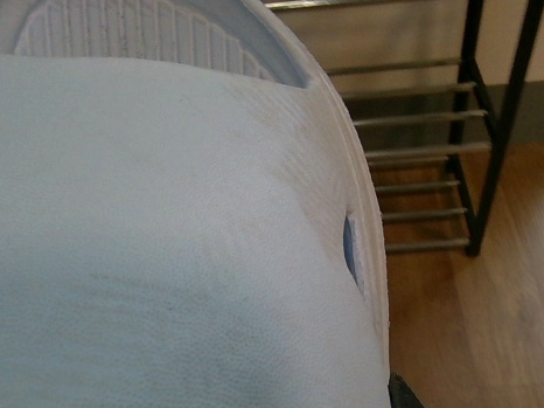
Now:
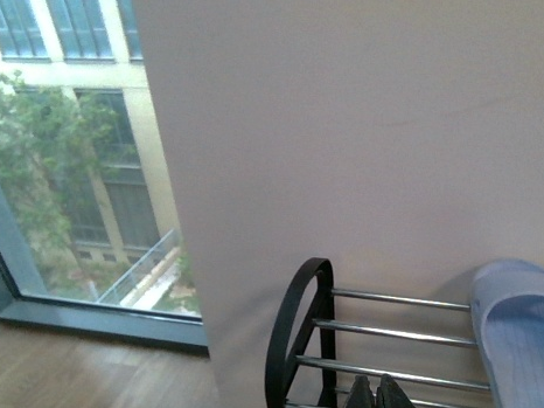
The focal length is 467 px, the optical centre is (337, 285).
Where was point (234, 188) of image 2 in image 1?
out of view
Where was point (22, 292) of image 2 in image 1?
out of view
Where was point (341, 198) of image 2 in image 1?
out of view
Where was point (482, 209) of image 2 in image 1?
out of view
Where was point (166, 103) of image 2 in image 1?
out of view
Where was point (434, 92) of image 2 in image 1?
out of view
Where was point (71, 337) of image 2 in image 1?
out of view
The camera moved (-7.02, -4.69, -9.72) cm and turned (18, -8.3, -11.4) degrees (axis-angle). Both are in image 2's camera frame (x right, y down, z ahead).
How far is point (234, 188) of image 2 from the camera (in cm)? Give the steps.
Same point in image 1: out of view, so can't triangulate
Estimated depth ≈ 53.2 cm
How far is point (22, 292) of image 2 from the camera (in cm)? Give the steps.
Same point in image 1: out of view, so can't triangulate
Estimated depth ≈ 145.9 cm
